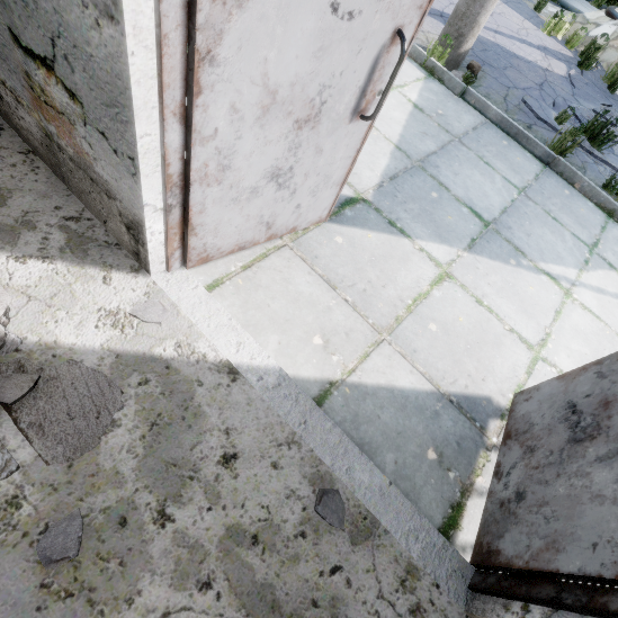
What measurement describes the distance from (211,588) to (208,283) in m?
1.62

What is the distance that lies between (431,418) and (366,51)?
2.06m

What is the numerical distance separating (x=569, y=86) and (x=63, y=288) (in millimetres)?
8869

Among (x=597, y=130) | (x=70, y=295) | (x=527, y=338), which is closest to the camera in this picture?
(x=70, y=295)

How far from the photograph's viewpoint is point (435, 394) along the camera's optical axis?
7.95 feet

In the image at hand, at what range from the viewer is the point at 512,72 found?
631 centimetres

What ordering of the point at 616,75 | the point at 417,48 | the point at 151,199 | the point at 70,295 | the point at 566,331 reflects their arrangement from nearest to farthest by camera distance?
the point at 151,199
the point at 70,295
the point at 566,331
the point at 417,48
the point at 616,75

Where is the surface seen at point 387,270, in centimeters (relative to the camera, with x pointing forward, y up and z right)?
(291, 30, 63)

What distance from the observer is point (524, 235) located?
3.79 m

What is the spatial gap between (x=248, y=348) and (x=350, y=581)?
4.12 ft

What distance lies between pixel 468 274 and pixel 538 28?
8.71 metres

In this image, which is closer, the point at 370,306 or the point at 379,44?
the point at 379,44

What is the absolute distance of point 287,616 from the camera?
148 centimetres

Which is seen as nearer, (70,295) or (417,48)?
(70,295)

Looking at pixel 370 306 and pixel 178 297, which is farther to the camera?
pixel 370 306

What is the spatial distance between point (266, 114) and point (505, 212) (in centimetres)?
325

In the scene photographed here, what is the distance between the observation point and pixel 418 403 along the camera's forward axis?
2347 millimetres

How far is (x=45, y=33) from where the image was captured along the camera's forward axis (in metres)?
1.44

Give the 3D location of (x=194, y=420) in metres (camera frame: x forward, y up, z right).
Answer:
(1.78, -0.56, -0.58)

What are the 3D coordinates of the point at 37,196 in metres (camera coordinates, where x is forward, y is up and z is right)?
(2.17, 0.66, -1.61)

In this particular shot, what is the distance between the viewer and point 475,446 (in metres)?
2.31

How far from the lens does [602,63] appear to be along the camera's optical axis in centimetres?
805

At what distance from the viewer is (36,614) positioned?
1263 mm
